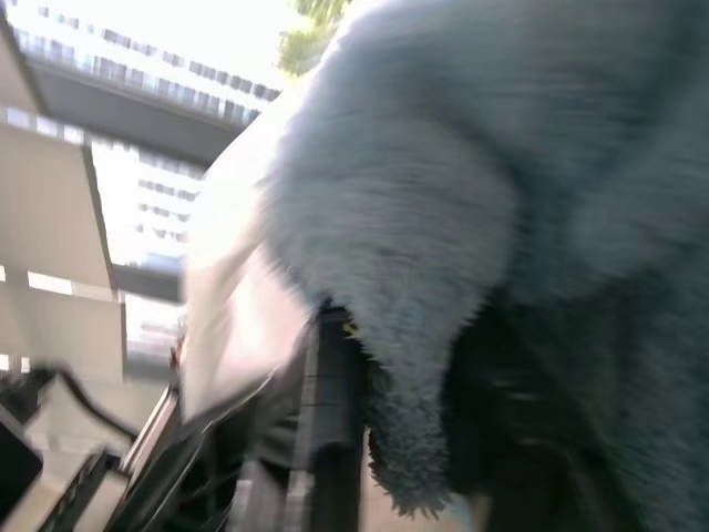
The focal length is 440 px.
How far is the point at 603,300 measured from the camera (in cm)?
6.9

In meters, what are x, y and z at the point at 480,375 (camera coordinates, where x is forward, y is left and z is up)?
(0.061, -0.018, -0.015)

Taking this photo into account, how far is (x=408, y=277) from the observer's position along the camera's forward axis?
6.2 centimetres

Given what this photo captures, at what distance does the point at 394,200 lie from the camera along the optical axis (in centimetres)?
6.4

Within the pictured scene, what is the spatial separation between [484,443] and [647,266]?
0.035m

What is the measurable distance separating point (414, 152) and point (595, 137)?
0.084ft

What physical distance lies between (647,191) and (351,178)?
4.2 cm

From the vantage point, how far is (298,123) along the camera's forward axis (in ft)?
0.251

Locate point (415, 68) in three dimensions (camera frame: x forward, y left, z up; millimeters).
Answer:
(69, -11, 32)

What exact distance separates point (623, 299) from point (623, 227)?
0.48 inches

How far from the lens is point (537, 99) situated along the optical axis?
6.3 cm

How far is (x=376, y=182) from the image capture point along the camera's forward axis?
66 millimetres

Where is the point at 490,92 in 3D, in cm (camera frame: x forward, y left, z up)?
(6.5, -2.1, 2.6)

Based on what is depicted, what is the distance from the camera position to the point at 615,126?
0.199 ft

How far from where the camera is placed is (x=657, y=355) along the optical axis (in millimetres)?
67

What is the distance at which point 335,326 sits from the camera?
64 mm

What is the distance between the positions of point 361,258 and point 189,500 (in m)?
0.081
